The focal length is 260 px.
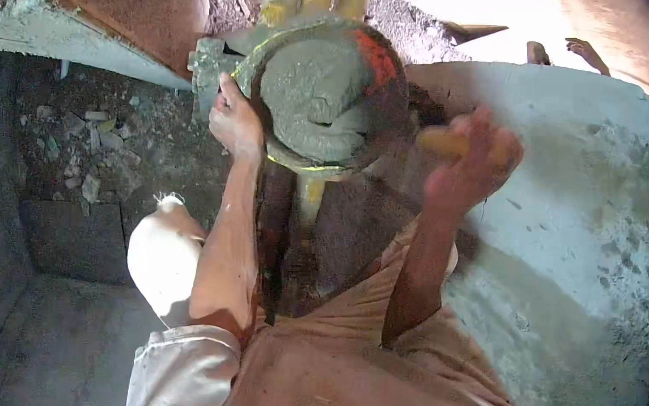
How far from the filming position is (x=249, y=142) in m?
0.354

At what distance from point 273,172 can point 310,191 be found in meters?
0.106

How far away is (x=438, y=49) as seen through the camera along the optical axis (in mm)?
2156

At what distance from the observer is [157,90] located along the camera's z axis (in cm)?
145.4

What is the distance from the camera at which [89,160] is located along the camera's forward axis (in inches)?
53.33

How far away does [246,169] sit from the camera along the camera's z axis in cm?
34.8

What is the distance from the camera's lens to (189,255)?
0.267m

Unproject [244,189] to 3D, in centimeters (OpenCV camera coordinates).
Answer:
(-10.5, -1.8, 33.4)

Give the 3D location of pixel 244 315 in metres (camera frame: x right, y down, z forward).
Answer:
(-0.087, 0.125, 0.260)

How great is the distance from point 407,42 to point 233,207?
242.3cm

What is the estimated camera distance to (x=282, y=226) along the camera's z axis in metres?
0.673

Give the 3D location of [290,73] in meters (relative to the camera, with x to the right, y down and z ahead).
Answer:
(-0.056, -0.231, 0.420)

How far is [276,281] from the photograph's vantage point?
66.9 cm

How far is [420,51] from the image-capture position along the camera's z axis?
6.854ft

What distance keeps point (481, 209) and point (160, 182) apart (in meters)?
2.078

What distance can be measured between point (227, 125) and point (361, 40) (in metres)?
0.283
